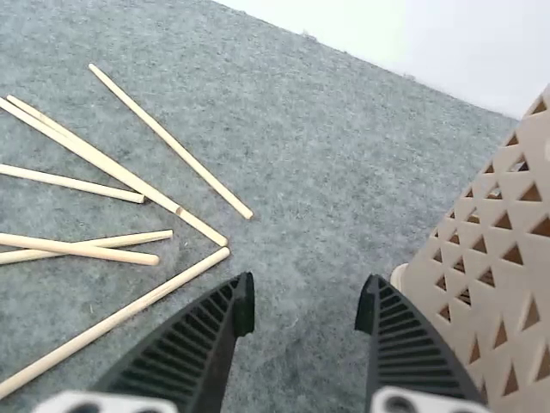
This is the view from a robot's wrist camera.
**Between the spot at pixel (x=299, y=348) and the spot at pixel (x=63, y=146), what's the distance? Give it in inches. Roughly is fine. Number only.**
8

**How far does the spot at pixel (x=336, y=38) lie from the point of view of this shot? Give it in inches. Roughly is fine. Number only.**
17

**What distance separates the spot at pixel (x=462, y=400) from the spot at pixel (x=460, y=43)? Give it in inches. Roughly is fine. Number only.**
16

**the depth at the spot at pixel (x=455, y=120)? Give it in inches. Roughly is fine. Number only.**
15

**the depth at the spot at pixel (x=63, y=146)? Give it in inches. Roughly is fine. Number only.**
10

